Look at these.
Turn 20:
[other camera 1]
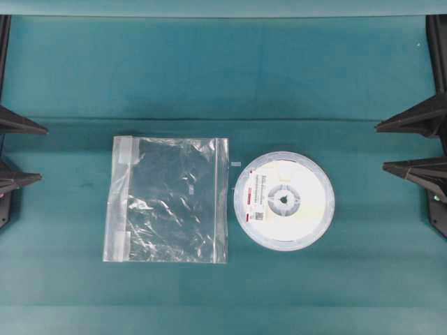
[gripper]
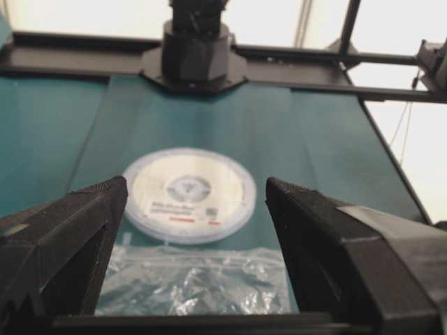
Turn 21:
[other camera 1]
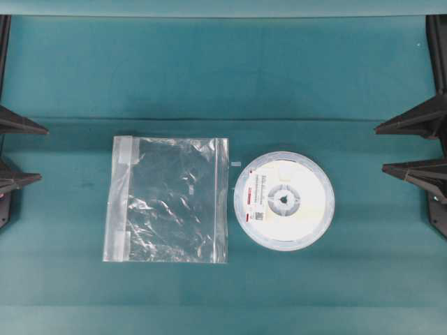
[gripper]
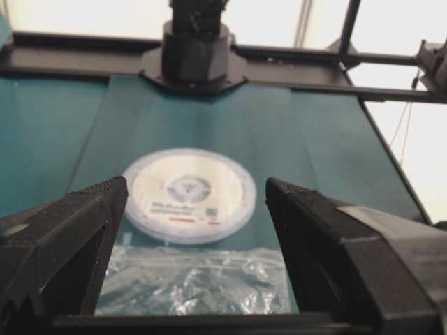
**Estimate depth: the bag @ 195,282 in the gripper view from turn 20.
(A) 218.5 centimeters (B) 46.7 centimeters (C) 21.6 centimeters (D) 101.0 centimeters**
B

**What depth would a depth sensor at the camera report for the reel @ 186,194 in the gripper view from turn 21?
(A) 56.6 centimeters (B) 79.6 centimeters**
A

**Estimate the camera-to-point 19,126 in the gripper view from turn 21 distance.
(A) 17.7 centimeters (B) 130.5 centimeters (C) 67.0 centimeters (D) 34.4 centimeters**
C

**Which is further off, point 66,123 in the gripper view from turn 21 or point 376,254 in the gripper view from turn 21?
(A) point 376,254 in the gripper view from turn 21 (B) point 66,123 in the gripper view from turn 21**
B

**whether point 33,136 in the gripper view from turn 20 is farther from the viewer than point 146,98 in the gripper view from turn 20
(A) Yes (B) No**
B

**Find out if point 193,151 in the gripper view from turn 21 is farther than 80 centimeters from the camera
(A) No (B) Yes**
A

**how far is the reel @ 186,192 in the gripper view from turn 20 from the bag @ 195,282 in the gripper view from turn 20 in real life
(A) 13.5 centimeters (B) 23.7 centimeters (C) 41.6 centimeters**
A

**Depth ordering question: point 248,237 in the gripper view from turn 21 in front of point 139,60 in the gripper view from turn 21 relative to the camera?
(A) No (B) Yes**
B

